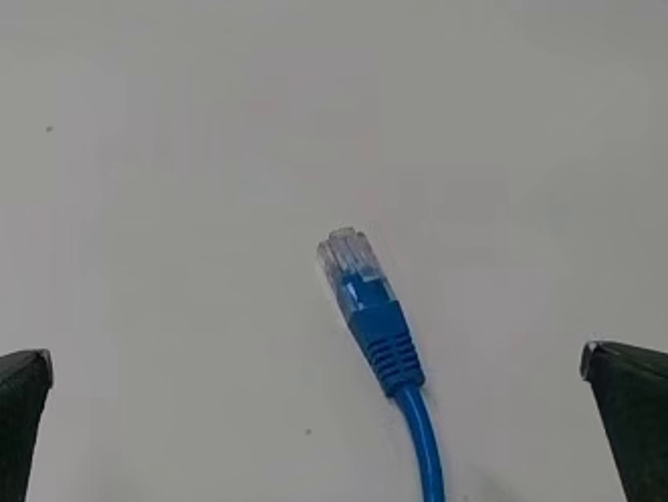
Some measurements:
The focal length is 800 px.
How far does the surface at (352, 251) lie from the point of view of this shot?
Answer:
19.0 centimetres from the camera.
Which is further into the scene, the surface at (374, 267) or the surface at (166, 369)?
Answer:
The surface at (374, 267) is deeper.
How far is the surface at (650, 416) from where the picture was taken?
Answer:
It's about 9.0 centimetres away.
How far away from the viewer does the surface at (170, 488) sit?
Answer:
Around 14.4 centimetres.
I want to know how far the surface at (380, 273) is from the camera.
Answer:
That's 18.6 centimetres.
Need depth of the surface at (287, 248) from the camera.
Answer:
Close to 18.7 centimetres.
